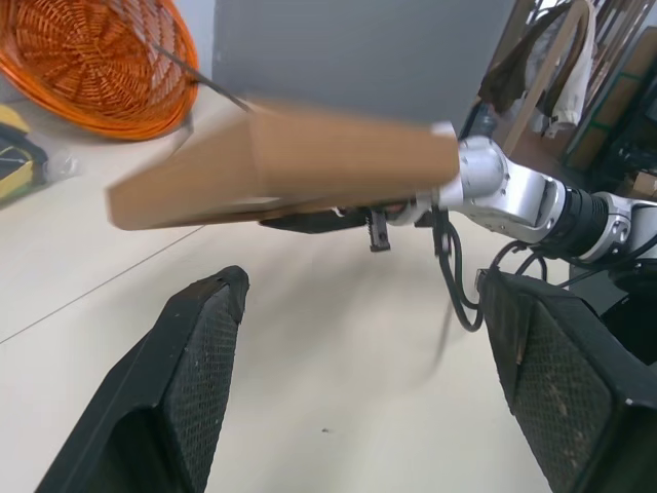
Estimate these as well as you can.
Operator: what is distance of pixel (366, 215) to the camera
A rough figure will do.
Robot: 31cm
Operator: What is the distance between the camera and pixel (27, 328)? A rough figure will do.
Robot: 30cm
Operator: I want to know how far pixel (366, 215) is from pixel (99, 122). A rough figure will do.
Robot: 43cm
